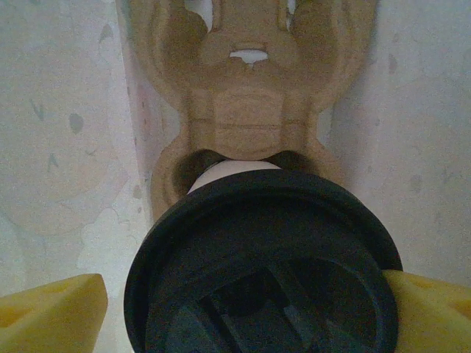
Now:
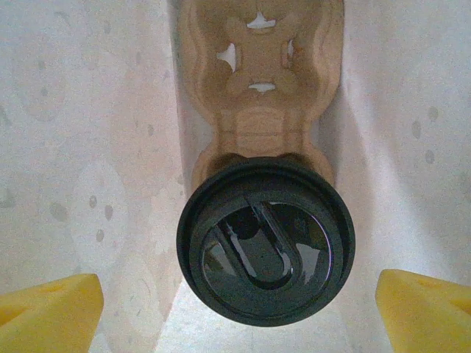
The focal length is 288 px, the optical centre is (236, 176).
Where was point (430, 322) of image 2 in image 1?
on the gripper
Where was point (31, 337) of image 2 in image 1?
on the gripper
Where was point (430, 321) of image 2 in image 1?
on the gripper
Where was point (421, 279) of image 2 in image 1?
on the gripper
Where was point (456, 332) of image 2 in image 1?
on the gripper
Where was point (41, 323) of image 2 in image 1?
on the gripper
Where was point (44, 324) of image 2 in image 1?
on the gripper
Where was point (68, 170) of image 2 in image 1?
out of view
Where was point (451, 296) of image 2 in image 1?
on the gripper
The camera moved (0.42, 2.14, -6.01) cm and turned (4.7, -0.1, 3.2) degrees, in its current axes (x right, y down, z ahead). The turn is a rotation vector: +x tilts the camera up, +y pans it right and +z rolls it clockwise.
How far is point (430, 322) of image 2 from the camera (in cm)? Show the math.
In image 1: it moves with the camera, so can't triangulate
Depth by eye ≈ 7.0 cm
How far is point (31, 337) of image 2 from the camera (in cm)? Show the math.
In image 1: it moves with the camera, so can't triangulate
Depth by eye ≈ 6.4 cm
